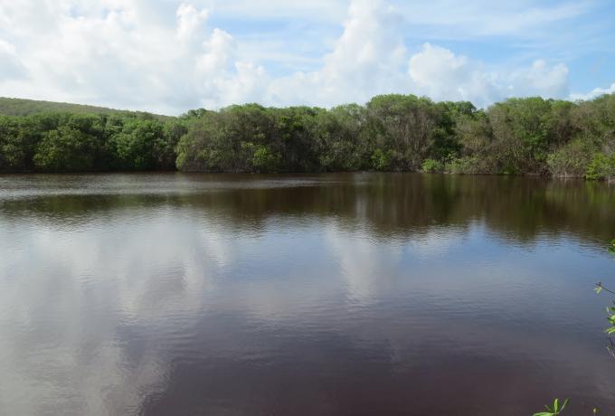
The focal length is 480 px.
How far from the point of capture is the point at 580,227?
82.5ft

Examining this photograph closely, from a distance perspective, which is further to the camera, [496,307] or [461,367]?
[496,307]

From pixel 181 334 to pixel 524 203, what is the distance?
31.4m

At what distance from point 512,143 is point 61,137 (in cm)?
6788

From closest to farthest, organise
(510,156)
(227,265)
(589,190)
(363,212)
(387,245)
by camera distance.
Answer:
(227,265) → (387,245) → (363,212) → (589,190) → (510,156)

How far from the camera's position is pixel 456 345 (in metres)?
10.7

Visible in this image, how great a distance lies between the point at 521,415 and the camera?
808 cm

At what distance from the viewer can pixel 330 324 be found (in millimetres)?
11922

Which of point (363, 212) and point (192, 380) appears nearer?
point (192, 380)

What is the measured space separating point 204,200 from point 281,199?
19.5 feet

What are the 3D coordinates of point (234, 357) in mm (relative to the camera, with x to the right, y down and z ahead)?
(-1524, 3133, 10109)

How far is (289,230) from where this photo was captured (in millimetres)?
24156

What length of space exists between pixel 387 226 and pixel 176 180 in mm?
40045

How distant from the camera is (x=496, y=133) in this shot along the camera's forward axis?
226 ft

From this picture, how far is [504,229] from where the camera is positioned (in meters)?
25.0

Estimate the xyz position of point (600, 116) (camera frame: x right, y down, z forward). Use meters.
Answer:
(36.23, -11.33, 59.62)

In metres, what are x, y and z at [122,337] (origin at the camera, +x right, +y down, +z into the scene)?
(-4.25, 2.98, 11.09)

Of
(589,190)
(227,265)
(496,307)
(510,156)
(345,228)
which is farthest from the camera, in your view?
(510,156)

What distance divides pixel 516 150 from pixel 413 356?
6519 cm

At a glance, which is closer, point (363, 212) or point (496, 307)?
point (496, 307)

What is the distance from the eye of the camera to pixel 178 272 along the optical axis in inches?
644

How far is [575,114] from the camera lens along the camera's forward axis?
62.3 metres

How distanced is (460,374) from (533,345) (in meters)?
2.54
